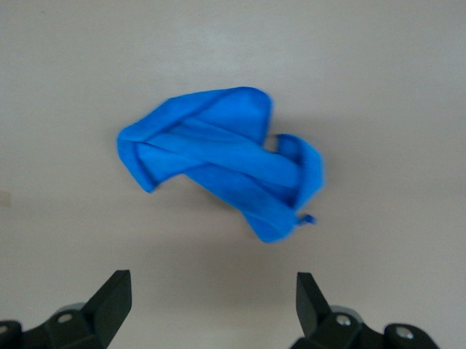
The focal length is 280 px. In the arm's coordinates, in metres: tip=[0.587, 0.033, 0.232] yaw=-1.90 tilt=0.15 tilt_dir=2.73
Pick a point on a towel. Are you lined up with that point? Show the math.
Towel: pixel (206, 136)
Spot straight below the gripper: (226, 179)
Gap right in the image ≈ -0.025 m
Gap up in the image ≈ 0.056 m
Image right, in the arm's axes = (cos(yaw), sin(yaw)) = (cos(-1.90), sin(-1.90)) = (-0.323, -0.946)
Image up, in the arm's axes = (-sin(yaw), cos(yaw)) = (0.946, -0.323)
Move = gap right × image right + gap up × image up = -0.025 × (-0.323, -0.946) + 0.056 × (0.946, -0.323) = (0.061, 0.006) m
New position = tip + move = (0.587, 0.033) + (0.061, 0.006) = (0.648, 0.039) m
Length of the move = √(0.061² + 0.006²) = 0.061 m
Lined up (within 0.02 m)? 0.061 ≥ 0.02, so no
